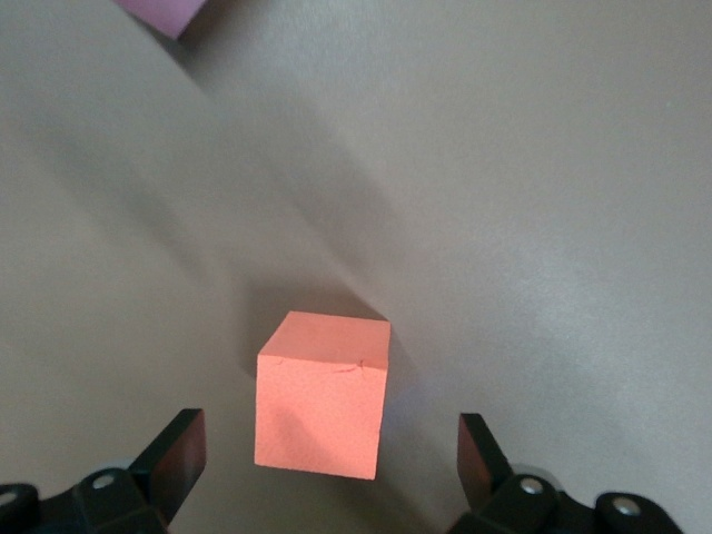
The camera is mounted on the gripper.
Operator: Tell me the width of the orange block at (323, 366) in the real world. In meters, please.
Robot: 0.058 meters
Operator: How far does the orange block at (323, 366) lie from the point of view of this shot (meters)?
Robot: 0.193 meters
